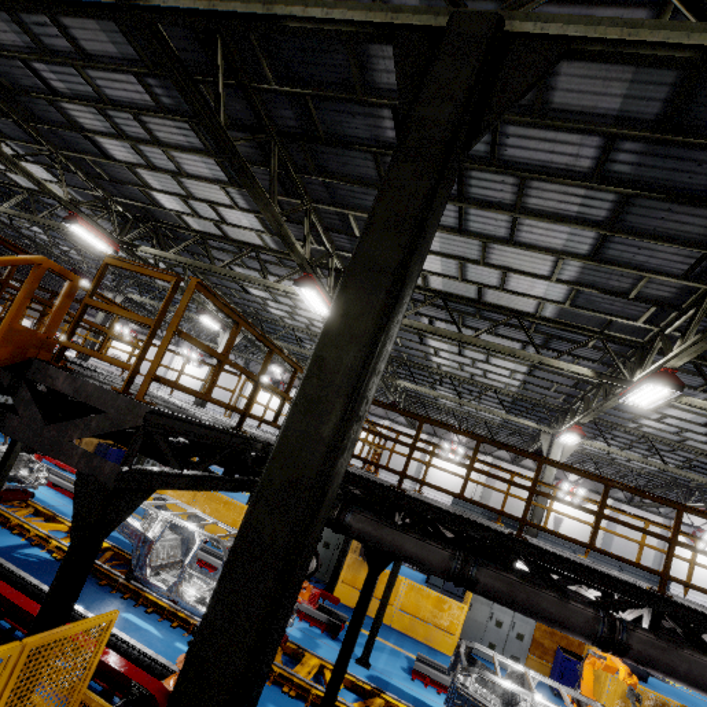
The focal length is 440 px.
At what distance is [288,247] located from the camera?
9.41m

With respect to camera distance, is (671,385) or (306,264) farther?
(306,264)

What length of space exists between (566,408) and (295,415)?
648 inches

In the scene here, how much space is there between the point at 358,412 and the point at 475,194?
18.9ft

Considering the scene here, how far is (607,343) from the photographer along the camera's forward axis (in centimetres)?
998

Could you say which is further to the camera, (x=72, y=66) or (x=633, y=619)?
(x=72, y=66)

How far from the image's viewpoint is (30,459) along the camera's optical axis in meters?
12.4

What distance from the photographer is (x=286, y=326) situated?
20.8 m

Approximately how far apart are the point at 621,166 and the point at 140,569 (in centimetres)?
1101

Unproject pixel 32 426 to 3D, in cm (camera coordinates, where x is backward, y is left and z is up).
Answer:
(-440, 321, -74)

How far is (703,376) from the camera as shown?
369 inches

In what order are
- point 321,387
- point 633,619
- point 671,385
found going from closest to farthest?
point 321,387 → point 633,619 → point 671,385

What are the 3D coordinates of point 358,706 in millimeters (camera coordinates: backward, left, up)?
(-7840, -104, -6645)

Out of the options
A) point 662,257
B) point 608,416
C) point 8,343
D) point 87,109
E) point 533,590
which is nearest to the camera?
point 8,343

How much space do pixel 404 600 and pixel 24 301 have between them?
1309cm

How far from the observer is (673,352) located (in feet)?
25.4

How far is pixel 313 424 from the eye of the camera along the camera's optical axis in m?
2.86

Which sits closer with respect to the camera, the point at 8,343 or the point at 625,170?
the point at 8,343

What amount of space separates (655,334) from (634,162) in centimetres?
472

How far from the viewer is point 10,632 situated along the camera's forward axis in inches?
261

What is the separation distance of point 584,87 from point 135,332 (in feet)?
142

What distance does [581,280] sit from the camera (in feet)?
28.2

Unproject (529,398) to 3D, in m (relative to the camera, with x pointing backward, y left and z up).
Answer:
(-17.27, -6.99, -1.84)
